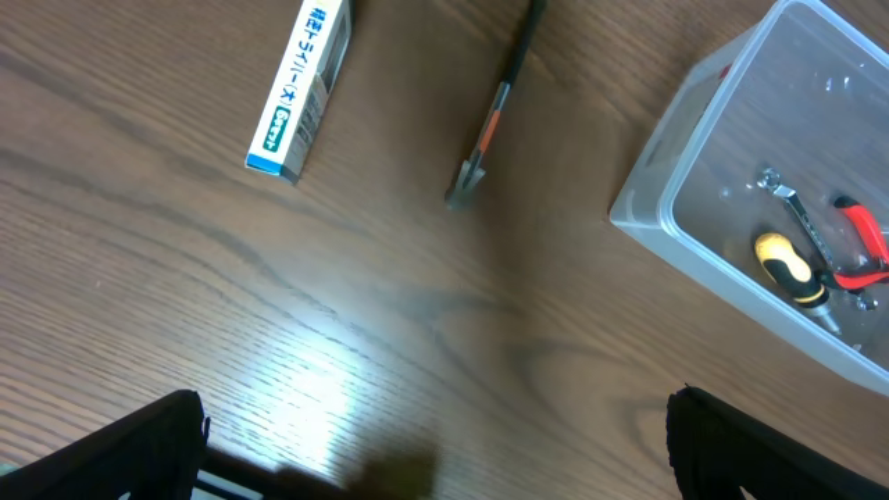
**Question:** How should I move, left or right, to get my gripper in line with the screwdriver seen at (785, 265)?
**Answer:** Right

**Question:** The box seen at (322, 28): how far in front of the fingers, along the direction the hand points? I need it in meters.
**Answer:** 0.234 meters

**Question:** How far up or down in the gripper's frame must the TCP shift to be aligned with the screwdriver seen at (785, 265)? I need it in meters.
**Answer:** 0.108 meters down

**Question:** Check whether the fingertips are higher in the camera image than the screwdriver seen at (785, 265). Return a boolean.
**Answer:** False

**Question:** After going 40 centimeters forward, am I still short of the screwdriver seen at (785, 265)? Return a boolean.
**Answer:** False

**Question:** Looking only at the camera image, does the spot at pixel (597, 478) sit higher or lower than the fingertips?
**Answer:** Lower

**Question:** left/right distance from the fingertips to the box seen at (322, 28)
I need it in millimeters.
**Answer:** 76 millimeters to the left

